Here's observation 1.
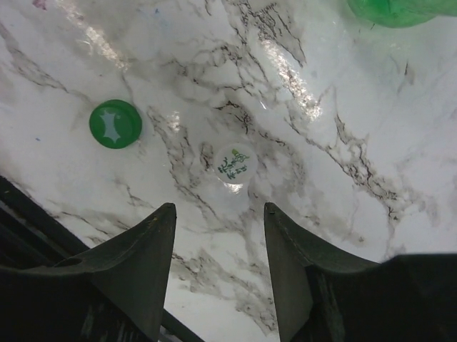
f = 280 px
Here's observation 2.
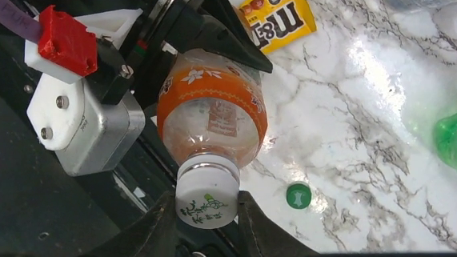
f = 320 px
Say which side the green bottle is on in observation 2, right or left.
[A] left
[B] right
[B] right
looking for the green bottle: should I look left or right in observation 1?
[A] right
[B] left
[A] right
